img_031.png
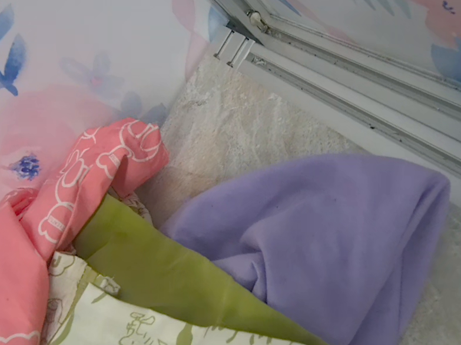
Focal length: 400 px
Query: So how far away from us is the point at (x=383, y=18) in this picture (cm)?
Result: I'd estimate 27.9 cm.
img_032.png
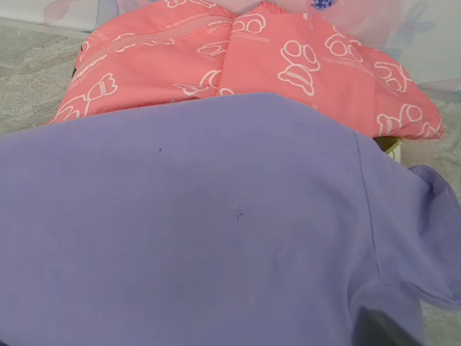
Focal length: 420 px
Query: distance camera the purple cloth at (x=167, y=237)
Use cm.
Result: About 27.2 cm.
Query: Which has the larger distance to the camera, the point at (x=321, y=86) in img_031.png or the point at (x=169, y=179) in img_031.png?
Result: The point at (x=169, y=179) in img_031.png is the farther one.
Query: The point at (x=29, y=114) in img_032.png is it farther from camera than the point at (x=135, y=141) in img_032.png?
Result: Yes
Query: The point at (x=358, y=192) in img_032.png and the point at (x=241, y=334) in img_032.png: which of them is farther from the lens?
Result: The point at (x=358, y=192) in img_032.png lies farther out.
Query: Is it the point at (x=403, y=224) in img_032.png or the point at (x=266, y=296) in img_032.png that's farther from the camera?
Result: The point at (x=403, y=224) in img_032.png is deeper.
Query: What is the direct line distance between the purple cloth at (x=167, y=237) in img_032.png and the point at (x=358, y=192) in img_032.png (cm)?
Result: roughly 13.7 cm
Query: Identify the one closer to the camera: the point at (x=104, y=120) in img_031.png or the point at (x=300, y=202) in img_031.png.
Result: The point at (x=300, y=202) in img_031.png sits closer.
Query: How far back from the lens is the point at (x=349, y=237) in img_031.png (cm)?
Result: Close to 20.9 cm.
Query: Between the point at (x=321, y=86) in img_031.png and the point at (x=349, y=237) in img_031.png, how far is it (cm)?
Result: ~15.8 cm
